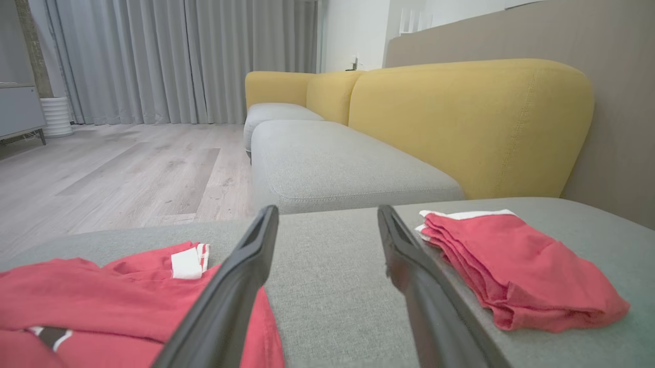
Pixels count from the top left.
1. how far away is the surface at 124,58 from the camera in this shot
2.75 m
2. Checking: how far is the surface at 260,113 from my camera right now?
1.83 m
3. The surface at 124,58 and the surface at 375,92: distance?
3.15 m
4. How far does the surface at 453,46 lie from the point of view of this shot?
1.16 m
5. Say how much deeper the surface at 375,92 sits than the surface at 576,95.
0.68 m
